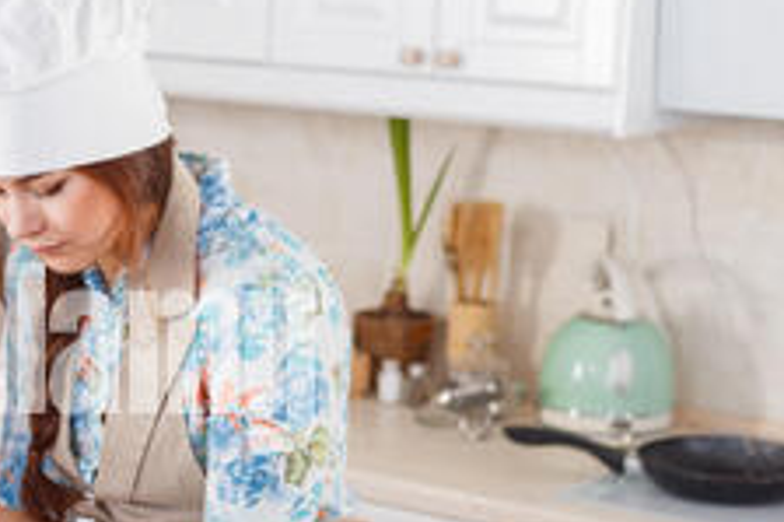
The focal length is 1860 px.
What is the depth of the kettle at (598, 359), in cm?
287.7
